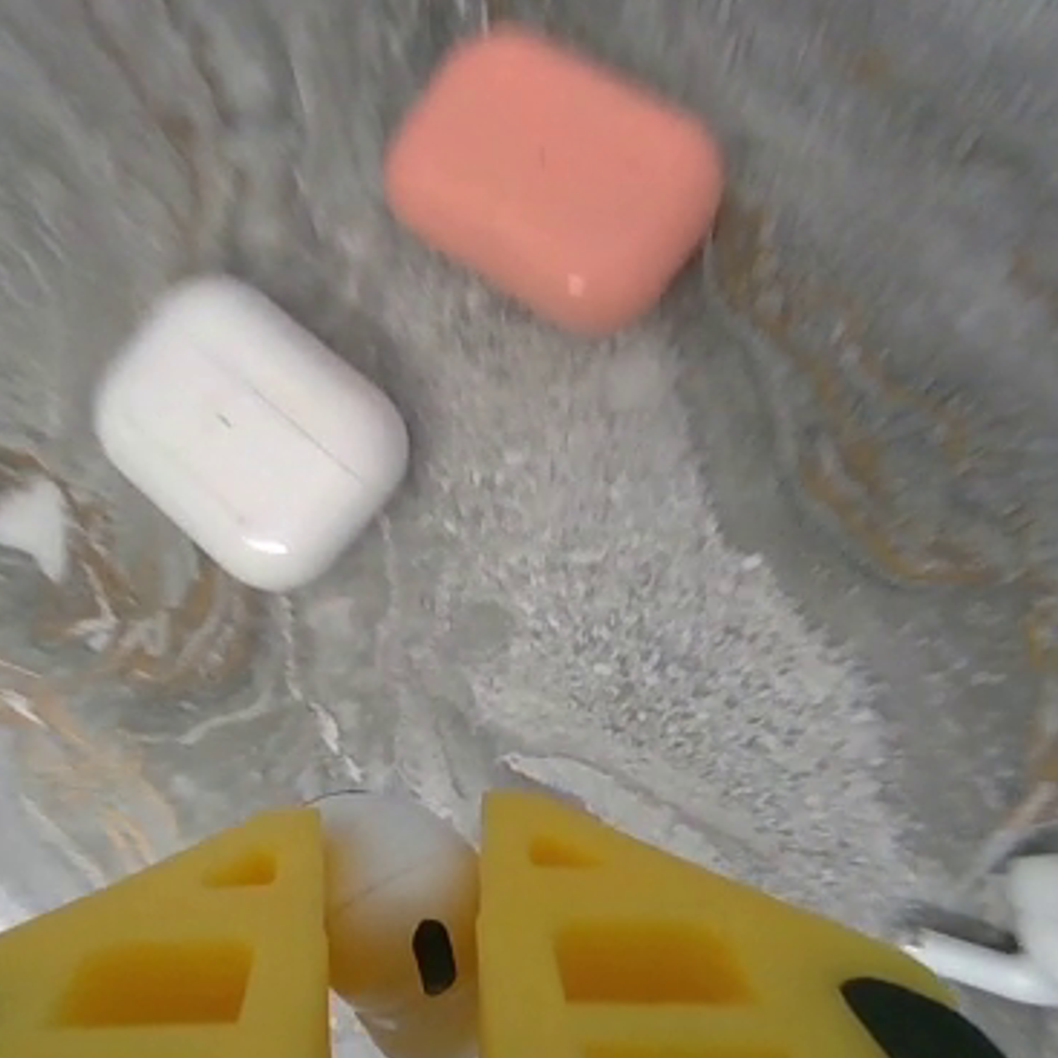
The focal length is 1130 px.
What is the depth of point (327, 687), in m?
0.216
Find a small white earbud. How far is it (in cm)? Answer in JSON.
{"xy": [399, 866], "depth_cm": 8.2}
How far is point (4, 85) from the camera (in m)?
0.259
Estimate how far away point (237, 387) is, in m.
0.208
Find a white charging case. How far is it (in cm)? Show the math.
Location: (232, 419)
Endpoints: (134, 340), (362, 530)
Span in pixels = sqrt((362 - 134)**2 + (530 - 340)**2) = 297 px
True span ~ 5.7 cm
Depth = focal length * true span / span in pixels = 1130 * 5.7 / 297 = 21.7 cm
